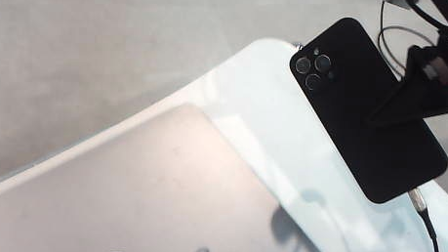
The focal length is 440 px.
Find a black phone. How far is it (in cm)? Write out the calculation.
Pixel: (343, 75)
Edge pixels: (316, 38), (414, 188)
Span in the image = sqrt((414 - 316)^2 + (188 - 38)^2) = 179 px
Actual span ≈ 15.8 cm
Distance = focal length * actual span / span in the image = 440 * 15.8 / 179 = 38.8 cm
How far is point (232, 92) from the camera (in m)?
0.535
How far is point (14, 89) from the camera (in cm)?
121.6
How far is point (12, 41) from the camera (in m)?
1.310
